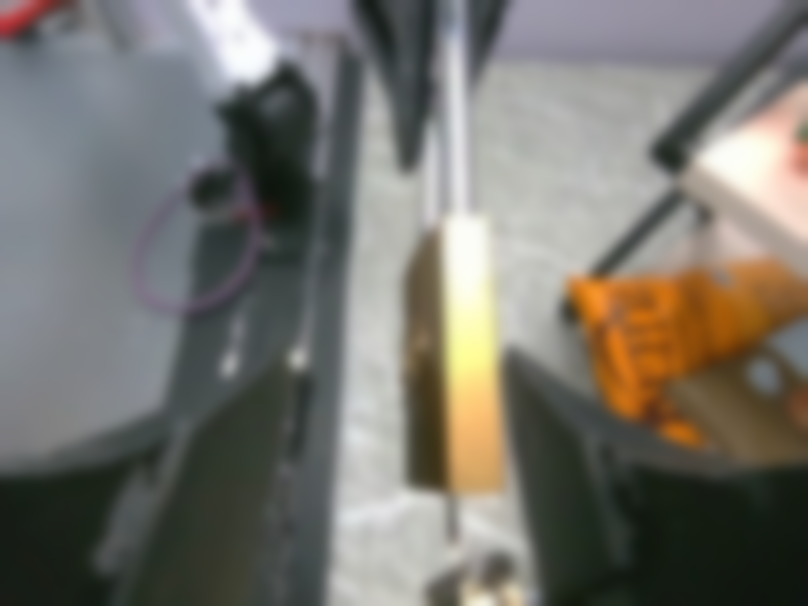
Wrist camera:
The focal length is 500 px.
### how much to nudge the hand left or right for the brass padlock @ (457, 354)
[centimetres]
right by 1.3 cm

